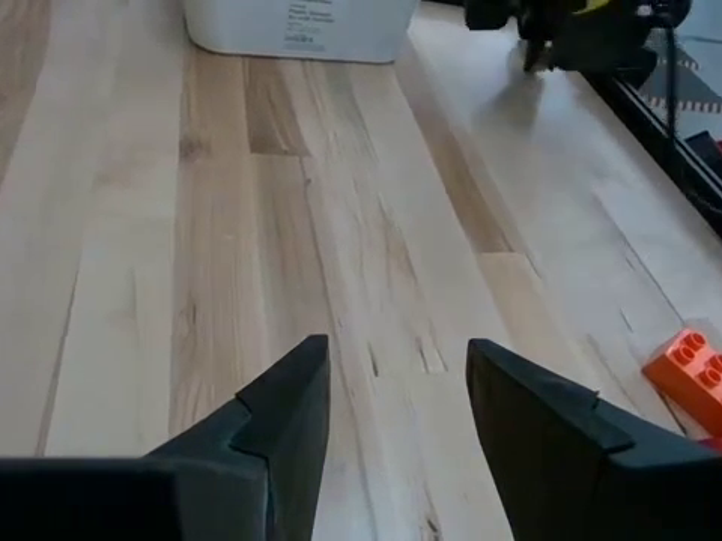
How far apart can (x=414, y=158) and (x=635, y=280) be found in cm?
17.1

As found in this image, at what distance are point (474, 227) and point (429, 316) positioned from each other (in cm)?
8.5

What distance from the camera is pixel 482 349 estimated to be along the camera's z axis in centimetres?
9.7

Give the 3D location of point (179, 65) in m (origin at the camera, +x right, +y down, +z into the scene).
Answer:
(-0.134, -0.152, 0.360)

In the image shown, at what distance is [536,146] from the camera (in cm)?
40.6

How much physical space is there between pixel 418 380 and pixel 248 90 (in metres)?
0.25

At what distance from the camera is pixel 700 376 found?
0.26m

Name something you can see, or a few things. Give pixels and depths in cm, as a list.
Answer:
- orange block (718, 382): 25.4 cm

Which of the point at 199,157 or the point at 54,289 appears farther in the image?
the point at 199,157

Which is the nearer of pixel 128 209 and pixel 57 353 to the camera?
pixel 57 353

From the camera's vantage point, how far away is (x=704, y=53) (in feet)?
10.53

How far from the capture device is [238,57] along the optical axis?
0.39 metres

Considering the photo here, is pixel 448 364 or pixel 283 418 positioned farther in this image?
pixel 448 364

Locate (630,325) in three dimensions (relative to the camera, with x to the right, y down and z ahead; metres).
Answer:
(0.165, 0.034, 0.298)

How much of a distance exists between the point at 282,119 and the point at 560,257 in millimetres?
213

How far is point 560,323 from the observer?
28.5 cm

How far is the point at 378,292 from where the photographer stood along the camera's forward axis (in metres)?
0.27

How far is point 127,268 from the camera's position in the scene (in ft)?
0.78
